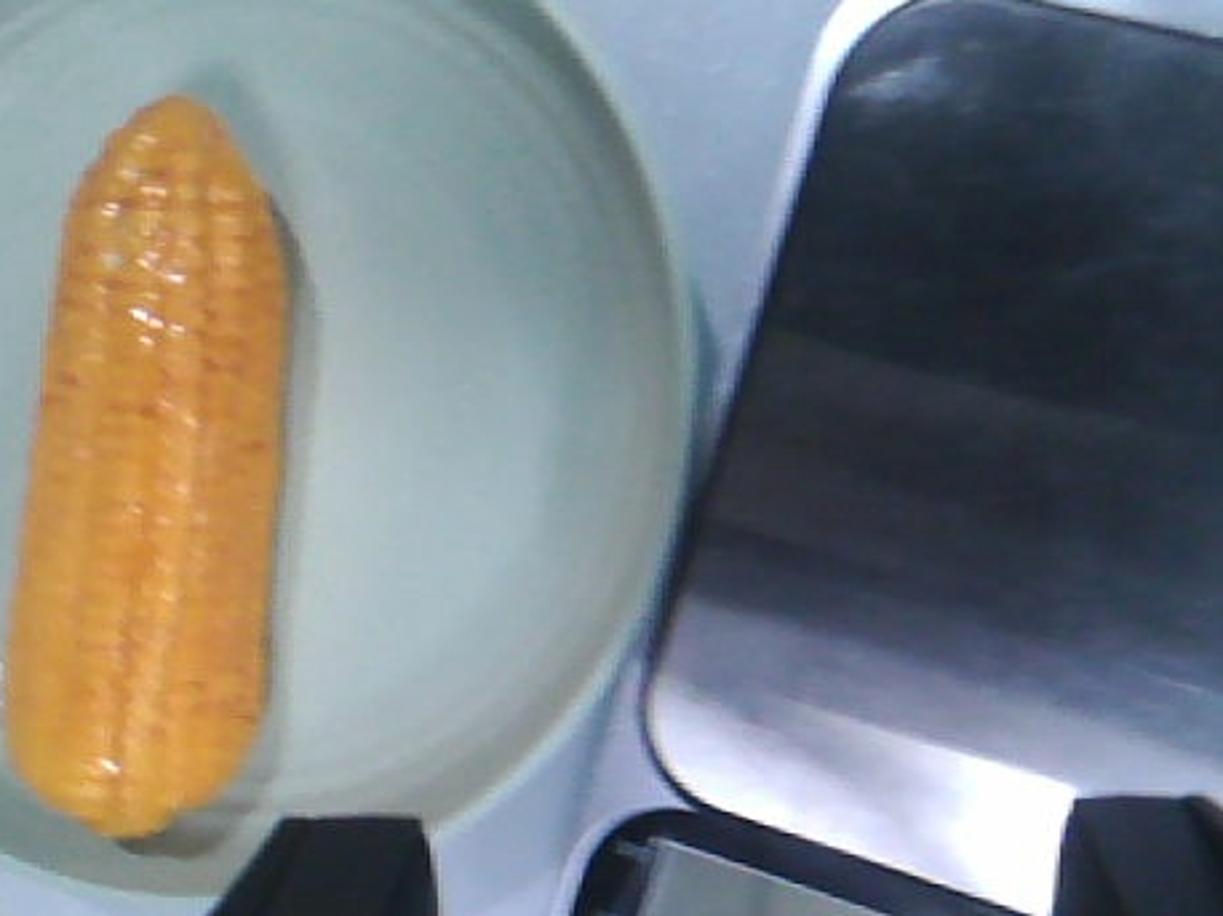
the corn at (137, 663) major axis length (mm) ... 134
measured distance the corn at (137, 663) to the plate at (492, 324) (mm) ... 91
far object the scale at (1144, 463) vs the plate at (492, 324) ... plate
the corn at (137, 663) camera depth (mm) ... 237
